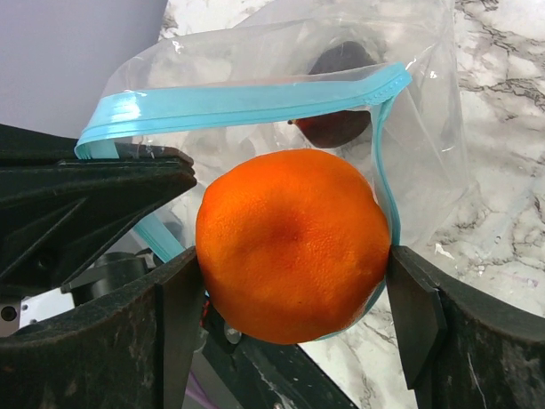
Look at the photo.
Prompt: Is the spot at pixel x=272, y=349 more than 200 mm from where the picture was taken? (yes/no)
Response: yes

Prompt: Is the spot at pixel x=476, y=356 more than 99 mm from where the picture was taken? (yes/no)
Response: no

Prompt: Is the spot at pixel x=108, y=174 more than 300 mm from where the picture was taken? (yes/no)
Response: no

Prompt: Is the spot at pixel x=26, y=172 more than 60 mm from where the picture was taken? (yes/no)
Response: yes

